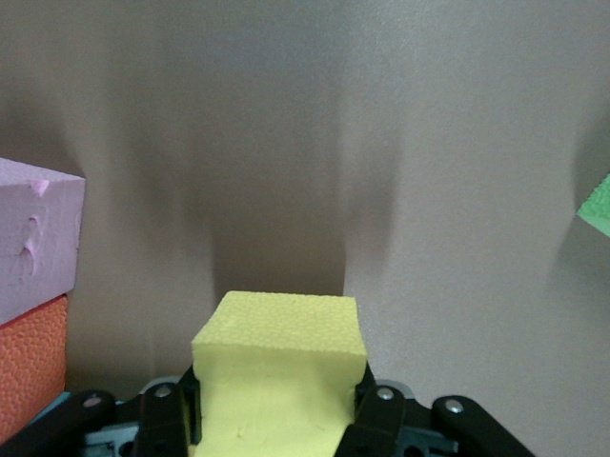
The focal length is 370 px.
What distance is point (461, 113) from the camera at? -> About 17.8 centimetres.
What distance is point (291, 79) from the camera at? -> About 17.8 centimetres.
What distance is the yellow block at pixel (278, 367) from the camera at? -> About 11.8 centimetres.
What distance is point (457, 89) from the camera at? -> About 17.6 centimetres.
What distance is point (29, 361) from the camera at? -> About 18.0 centimetres.
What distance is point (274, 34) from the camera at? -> About 17.4 centimetres.
